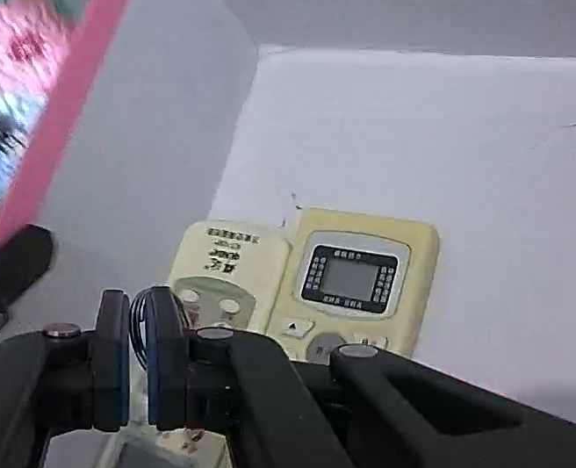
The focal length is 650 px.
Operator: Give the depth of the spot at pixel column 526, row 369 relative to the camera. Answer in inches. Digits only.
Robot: 8.7
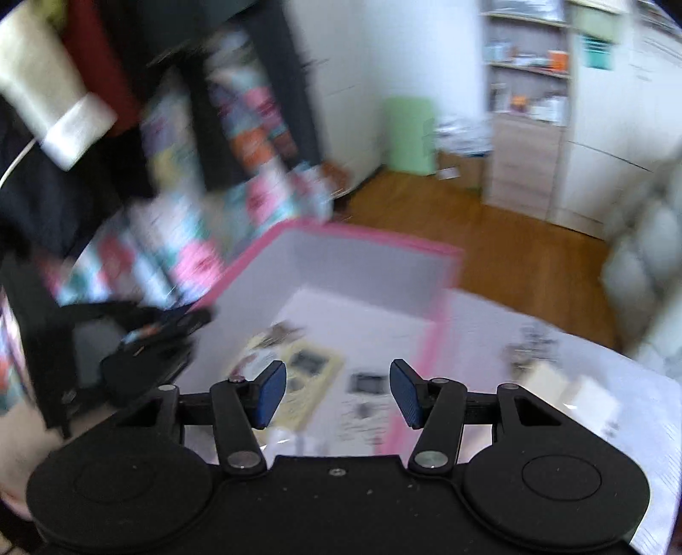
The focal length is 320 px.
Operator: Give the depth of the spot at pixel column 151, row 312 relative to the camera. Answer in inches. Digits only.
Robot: 9.1
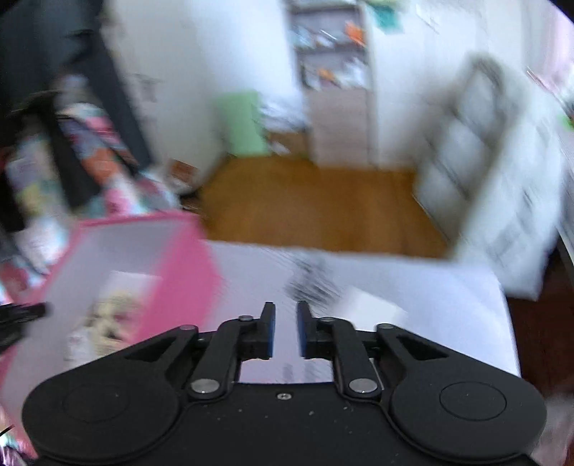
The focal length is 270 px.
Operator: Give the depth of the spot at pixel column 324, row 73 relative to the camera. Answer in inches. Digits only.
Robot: 61.3
